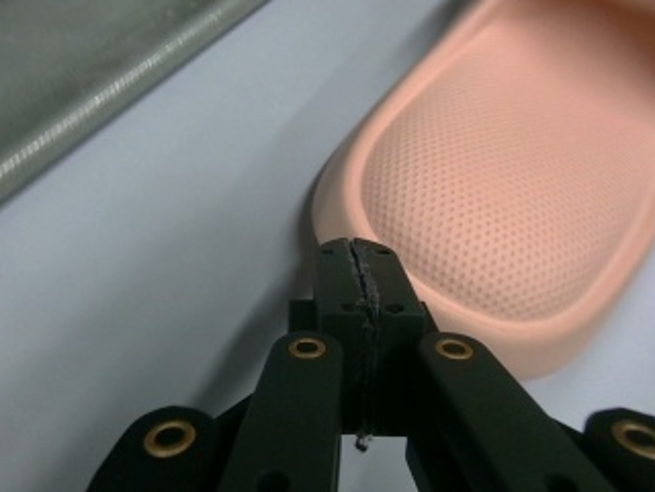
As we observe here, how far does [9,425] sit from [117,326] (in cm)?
3.2

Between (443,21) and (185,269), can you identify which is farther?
(443,21)

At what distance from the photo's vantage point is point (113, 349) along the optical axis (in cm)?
11.4

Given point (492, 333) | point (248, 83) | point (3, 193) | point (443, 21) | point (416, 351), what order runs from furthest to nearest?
point (443, 21) → point (248, 83) → point (3, 193) → point (492, 333) → point (416, 351)

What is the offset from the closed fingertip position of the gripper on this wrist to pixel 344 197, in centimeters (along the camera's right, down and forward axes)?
(-0.2, -2.0, 1.2)

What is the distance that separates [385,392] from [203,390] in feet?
0.182

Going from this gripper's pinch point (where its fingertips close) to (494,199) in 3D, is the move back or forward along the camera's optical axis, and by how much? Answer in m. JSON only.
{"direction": "forward", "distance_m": 0.022}

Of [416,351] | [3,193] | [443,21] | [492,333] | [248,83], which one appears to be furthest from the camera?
[443,21]

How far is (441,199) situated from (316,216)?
0.037 m

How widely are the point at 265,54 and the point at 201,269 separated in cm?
9.5

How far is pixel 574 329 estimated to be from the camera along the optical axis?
12.5 cm

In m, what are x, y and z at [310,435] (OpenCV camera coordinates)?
(-0.002, 0.024, 0.055)

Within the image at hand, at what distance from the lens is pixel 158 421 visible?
5.9 cm

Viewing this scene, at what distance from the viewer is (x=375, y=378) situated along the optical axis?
7.8cm

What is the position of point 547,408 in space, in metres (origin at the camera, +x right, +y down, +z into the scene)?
(0.055, 0.041, 0.113)

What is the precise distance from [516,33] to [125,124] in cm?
16.4

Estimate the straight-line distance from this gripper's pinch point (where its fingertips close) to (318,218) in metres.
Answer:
0.024

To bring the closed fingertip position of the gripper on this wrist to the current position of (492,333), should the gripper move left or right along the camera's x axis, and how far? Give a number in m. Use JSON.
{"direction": "right", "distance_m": 0.033}

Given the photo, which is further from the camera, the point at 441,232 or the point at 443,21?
the point at 443,21

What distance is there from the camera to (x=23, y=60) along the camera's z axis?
15.3 cm

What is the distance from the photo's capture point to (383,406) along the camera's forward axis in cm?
7.9

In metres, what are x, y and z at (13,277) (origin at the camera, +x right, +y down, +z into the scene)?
(-0.087, 0.009, 0.119)

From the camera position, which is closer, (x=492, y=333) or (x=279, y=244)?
(x=492, y=333)

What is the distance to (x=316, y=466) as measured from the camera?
0.051 meters

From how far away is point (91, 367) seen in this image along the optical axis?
111 millimetres

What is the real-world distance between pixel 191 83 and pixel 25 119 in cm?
5.6

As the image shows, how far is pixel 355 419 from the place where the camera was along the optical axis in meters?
0.079
